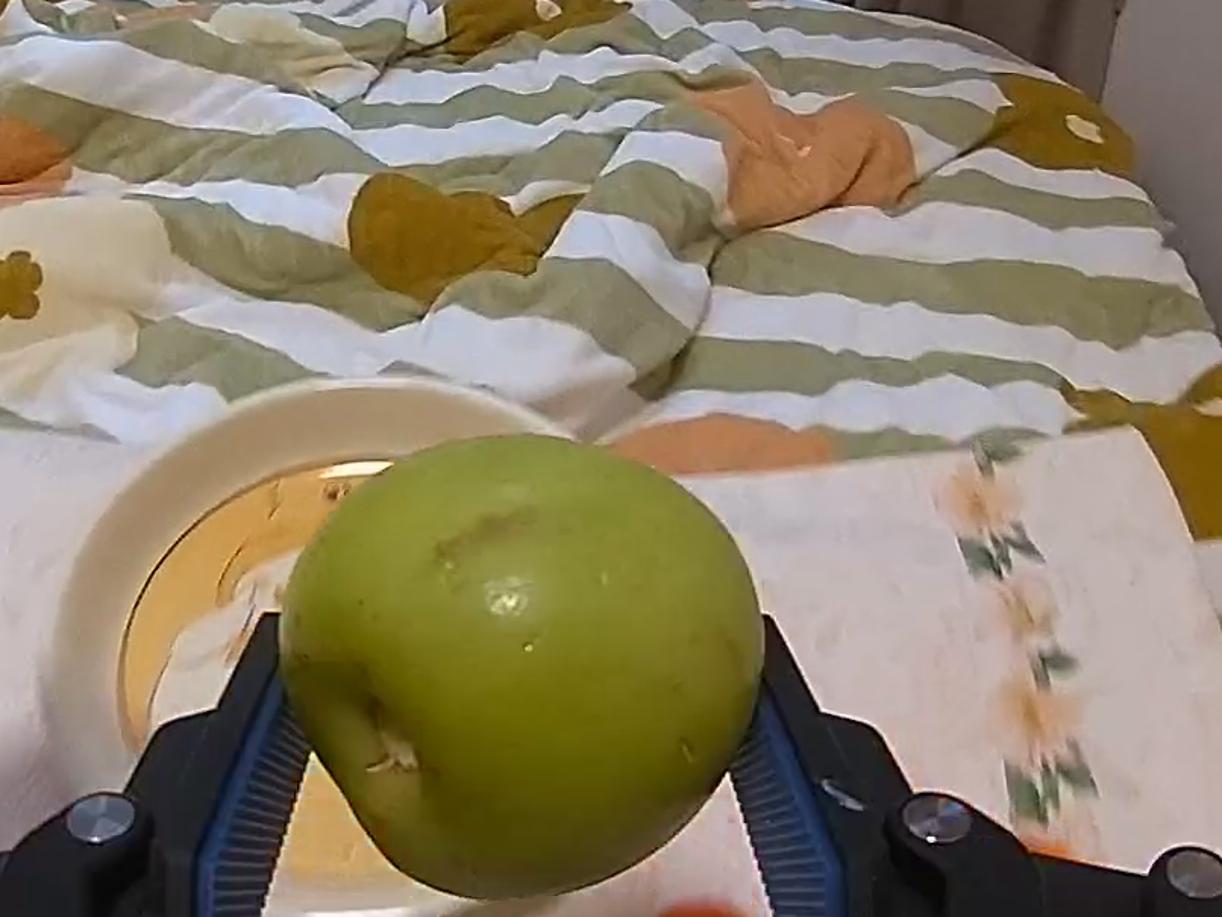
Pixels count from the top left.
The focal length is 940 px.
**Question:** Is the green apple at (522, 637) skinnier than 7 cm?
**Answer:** Yes

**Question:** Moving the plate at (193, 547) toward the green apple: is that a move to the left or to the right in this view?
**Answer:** Right

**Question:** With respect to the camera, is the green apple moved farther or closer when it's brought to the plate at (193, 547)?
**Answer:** Farther

